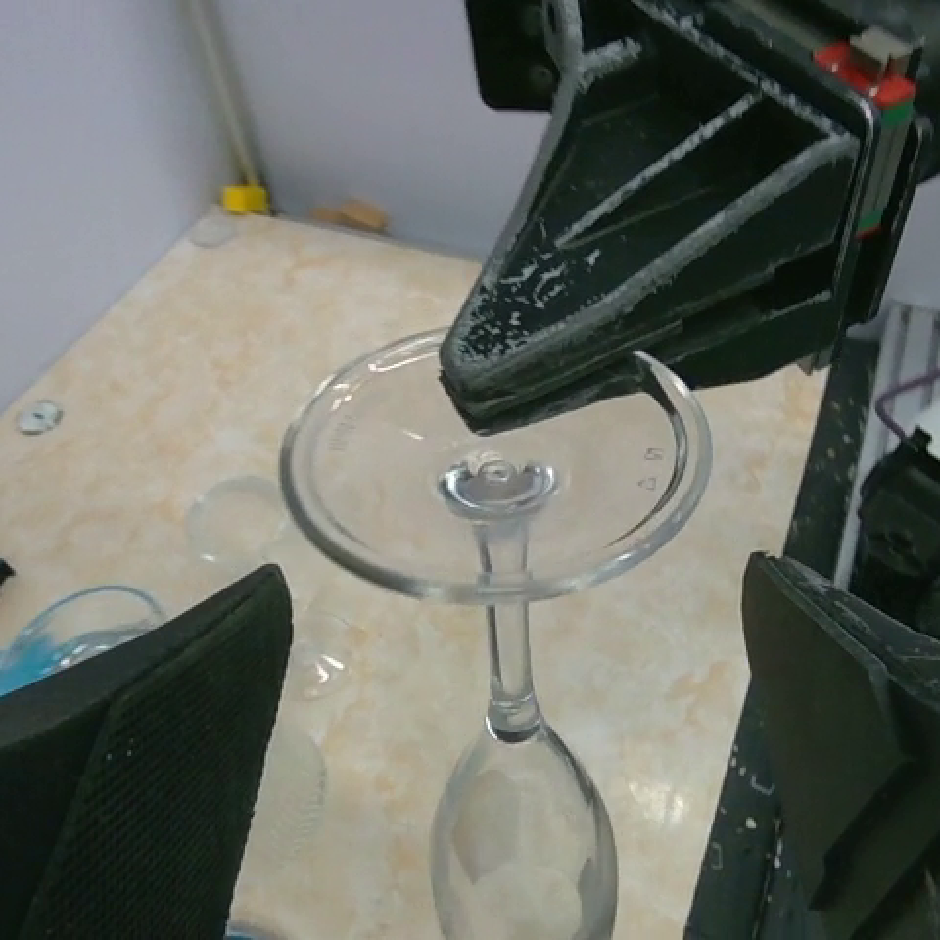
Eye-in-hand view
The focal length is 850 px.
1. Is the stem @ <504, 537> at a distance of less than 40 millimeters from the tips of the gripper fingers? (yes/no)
yes
